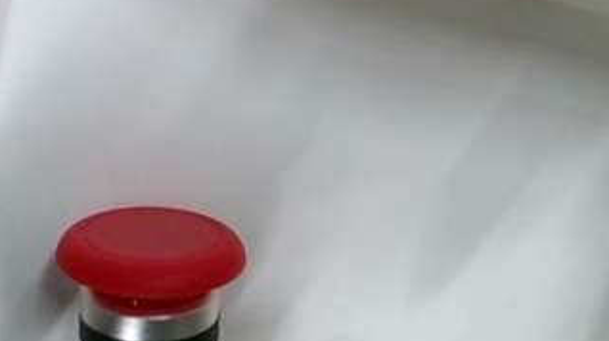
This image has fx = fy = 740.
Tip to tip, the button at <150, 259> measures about 3.8 cm.
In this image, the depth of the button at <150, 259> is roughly 14.4 cm.
